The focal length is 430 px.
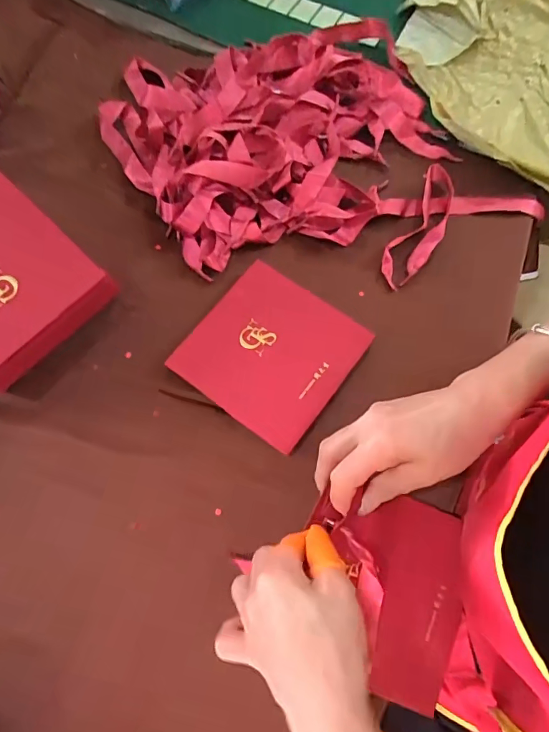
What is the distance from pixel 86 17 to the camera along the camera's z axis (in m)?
0.58

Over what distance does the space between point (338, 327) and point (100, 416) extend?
9.25 inches

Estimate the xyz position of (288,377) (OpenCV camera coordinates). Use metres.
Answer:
(0.013, 0.011, 0.388)

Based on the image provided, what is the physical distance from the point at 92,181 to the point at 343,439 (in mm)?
406

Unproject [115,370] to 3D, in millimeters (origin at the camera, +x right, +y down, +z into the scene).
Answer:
(-148, 5, 409)

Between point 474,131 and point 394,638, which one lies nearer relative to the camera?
point 394,638

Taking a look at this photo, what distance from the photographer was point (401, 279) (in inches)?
16.97

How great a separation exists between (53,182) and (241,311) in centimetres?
27.7

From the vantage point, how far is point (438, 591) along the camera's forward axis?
0.32 meters

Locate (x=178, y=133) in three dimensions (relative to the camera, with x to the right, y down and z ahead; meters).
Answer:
(-0.101, -0.245, 0.473)

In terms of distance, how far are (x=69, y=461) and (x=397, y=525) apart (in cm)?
28.6

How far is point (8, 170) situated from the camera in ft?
1.64

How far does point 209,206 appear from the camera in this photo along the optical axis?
0.44 m

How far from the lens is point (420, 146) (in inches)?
19.56

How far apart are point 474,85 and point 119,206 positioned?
43.1 centimetres

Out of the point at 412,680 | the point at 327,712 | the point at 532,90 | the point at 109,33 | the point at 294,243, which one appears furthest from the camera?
the point at 109,33

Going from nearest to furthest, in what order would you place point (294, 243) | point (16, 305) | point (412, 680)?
point (412, 680), point (16, 305), point (294, 243)

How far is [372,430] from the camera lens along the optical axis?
0.908ft

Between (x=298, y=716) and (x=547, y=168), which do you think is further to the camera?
(x=547, y=168)

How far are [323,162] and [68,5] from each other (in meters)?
0.42

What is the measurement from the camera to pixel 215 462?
1.225 ft

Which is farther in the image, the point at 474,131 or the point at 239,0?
the point at 239,0

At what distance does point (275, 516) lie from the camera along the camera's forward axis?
1.144ft
